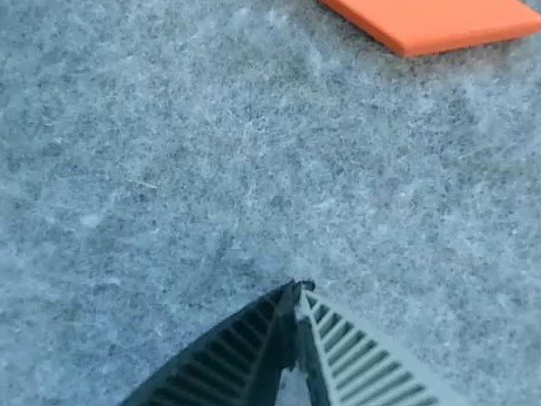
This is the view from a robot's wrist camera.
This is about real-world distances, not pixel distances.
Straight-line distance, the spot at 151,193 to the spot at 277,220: 3.5cm.
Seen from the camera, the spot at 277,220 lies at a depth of 14.0cm.
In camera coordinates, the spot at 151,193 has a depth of 14.7cm.
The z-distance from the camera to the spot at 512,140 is 13.2cm.
